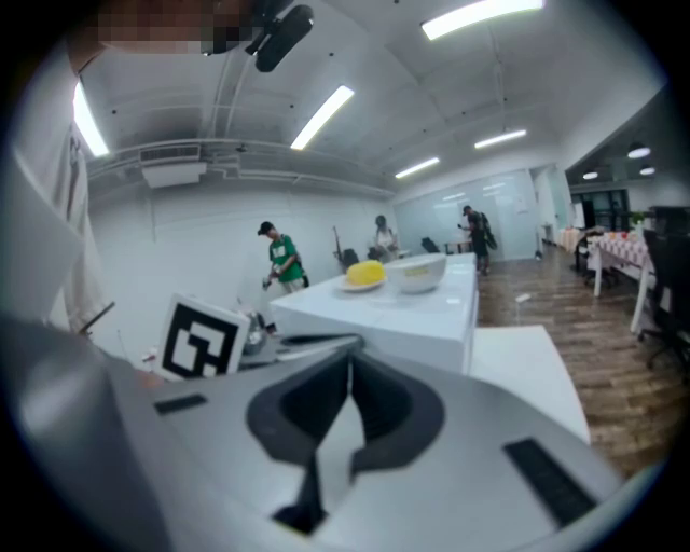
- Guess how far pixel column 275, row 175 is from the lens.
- around 8.8 feet
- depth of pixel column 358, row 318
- around 0.7 feet
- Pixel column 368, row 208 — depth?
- around 16.7 feet
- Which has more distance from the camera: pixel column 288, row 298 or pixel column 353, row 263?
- pixel column 353, row 263
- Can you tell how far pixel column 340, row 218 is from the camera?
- around 14.0 feet
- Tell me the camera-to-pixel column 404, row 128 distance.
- around 10.1 feet
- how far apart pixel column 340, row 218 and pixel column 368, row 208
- around 4.4 feet
